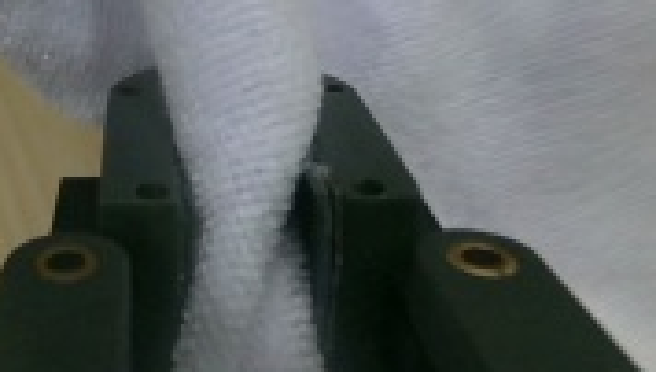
[request] Compute the depth of the spot at pixel (149, 156) in camera coordinates. Give it in centimeters.
[reply] 8.5
[request] Depth to the spot at pixel (270, 200), please. Give it in centimeters.
[reply] 8.8
[request] From the camera's point of view, is the spot at pixel (182, 134) or the spot at pixel (75, 34) farther away?
[reply] spot at pixel (75, 34)
[request] What's the camera depth reading for the spot at pixel (322, 141)? Give it in centimeters.
[reply] 9.0
[request] Compute the norm of the vector from the spot at pixel (149, 156) to the spot at pixel (182, 134). Give it in centimeters.
[reply] 0.7
[request] Has the spot at pixel (167, 193) got more than 5.7 cm of space between it and the camera?
[reply] Yep.
[request] What depth does the camera see the spot at pixel (234, 296) at? Give it in centimeters.
[reply] 8.4
